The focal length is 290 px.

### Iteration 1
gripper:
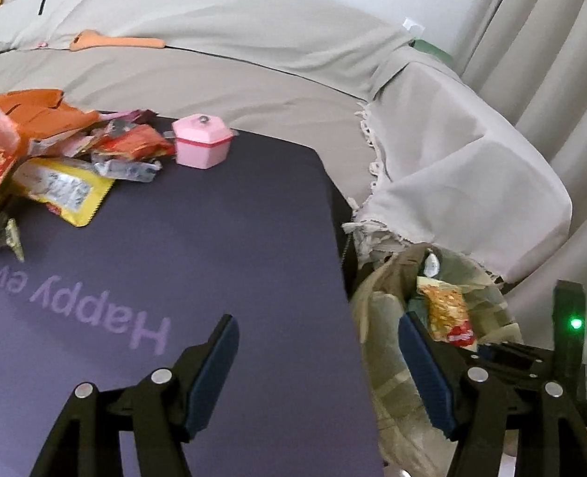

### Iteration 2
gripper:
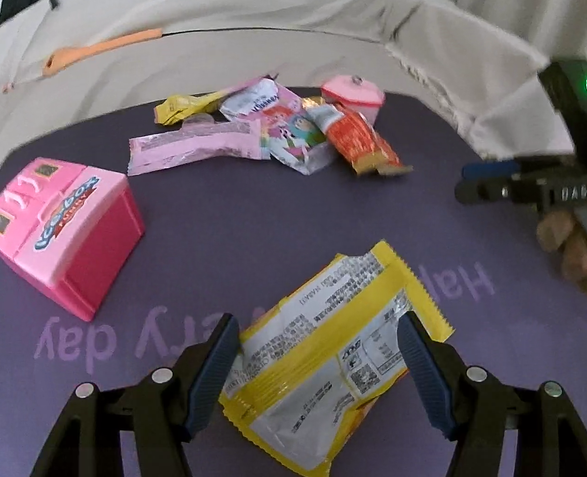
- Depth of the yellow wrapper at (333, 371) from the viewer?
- roughly 0.11m
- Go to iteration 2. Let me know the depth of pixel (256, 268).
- roughly 0.16m
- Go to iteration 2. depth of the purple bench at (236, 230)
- roughly 0.17m
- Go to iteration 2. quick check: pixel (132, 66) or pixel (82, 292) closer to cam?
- pixel (82, 292)
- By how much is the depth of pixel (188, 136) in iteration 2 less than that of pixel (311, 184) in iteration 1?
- 0.12m
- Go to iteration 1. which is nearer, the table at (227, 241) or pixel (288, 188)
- the table at (227, 241)
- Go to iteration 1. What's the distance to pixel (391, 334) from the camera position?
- roughly 0.21m
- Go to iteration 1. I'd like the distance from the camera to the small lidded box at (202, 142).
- roughly 0.26m
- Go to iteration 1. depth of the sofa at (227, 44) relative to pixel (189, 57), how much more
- roughly 0.09m
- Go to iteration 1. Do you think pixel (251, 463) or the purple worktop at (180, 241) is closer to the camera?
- pixel (251, 463)
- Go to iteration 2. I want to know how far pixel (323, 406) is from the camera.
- roughly 0.10m
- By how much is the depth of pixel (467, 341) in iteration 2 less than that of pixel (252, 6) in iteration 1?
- 0.51m
